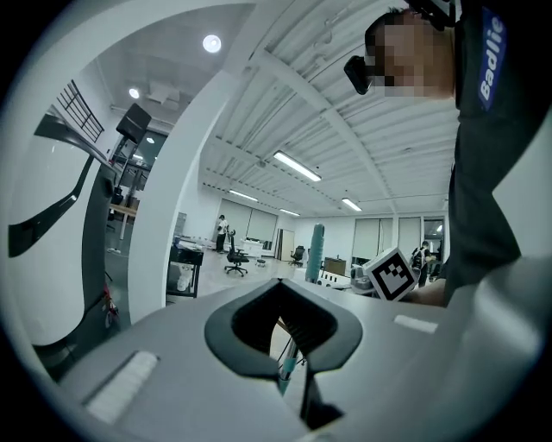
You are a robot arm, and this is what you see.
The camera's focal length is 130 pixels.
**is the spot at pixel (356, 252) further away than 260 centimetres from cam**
Yes.

